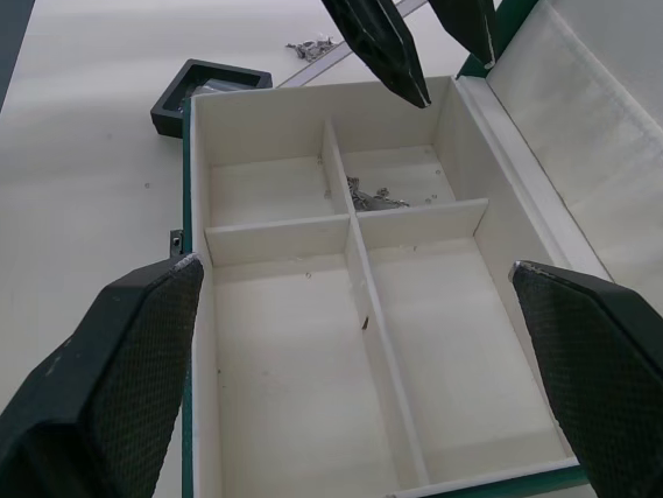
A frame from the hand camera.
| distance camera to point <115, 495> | 62 mm |
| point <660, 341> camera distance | 66 mm |
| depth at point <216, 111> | 262 mm |
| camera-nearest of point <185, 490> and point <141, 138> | point <185, 490> |
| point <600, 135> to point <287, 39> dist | 283 mm |
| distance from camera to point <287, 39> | 396 mm |
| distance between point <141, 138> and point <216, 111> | 86 mm |
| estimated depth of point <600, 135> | 207 mm |
